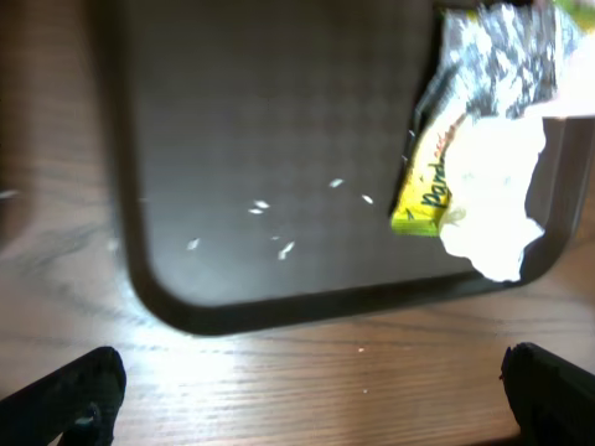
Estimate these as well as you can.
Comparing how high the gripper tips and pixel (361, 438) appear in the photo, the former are higher.
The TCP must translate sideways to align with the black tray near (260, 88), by 3 cm to the left.
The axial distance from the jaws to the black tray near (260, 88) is 14 cm.
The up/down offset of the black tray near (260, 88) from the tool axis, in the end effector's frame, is 4 cm up.
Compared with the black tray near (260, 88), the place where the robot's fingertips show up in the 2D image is lower.
